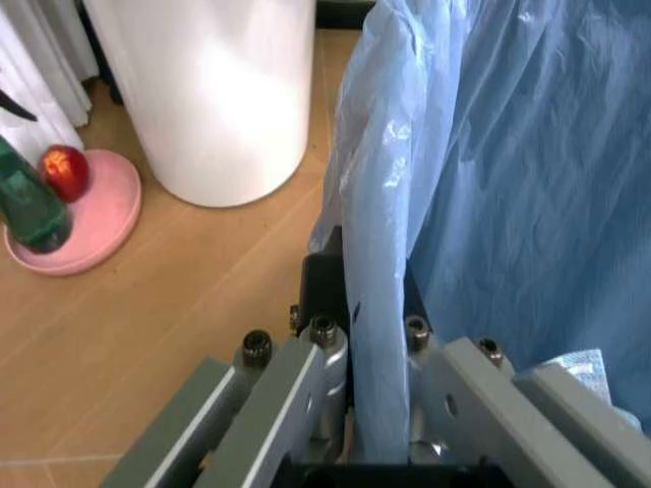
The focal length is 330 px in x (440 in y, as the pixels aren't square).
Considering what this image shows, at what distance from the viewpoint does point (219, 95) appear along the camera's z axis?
1.561 feet

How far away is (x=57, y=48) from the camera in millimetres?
614

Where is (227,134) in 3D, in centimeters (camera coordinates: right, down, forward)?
(-15.1, -13.0, 52.0)

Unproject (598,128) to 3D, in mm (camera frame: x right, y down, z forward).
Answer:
(139, -44, 166)

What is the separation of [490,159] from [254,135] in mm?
418

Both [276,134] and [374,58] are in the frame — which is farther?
[276,134]

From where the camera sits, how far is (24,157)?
523 millimetres

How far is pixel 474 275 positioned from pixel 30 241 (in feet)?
2.16

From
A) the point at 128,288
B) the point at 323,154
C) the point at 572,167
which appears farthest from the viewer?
the point at 323,154

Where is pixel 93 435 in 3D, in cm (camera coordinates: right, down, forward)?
(-31.1, 19.3, 44.3)

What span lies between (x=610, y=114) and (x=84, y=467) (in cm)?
58.6

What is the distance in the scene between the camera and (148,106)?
513mm

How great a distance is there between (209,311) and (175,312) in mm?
53

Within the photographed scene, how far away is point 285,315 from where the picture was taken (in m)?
0.54

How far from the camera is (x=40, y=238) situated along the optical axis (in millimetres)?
539

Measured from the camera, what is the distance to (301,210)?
0.64 meters

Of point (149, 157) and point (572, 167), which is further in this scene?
point (149, 157)

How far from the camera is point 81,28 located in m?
0.71

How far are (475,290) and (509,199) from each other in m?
0.05

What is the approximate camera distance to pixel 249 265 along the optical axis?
57.9 cm

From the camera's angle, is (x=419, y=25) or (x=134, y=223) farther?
(x=134, y=223)

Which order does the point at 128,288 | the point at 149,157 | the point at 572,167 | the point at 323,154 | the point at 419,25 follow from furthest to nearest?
the point at 323,154, the point at 149,157, the point at 128,288, the point at 572,167, the point at 419,25

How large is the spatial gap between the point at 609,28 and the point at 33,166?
723 millimetres
